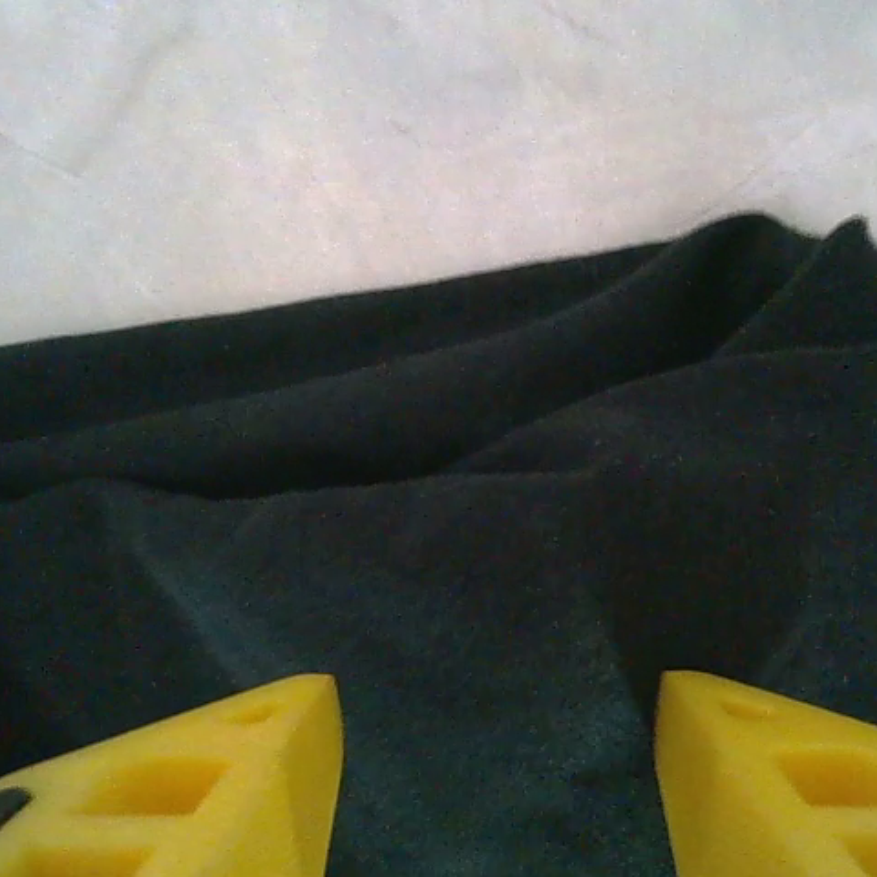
How far forward is the t-shirt at (x=457, y=530), measured from the fingertips along where the gripper points? A rough figure will do. Don't use digits. -> Two centimetres.
Are the gripper and the t-shirt at (x=457, y=530) aligned to within 3.3 centimetres? (Y/N) -> Y.
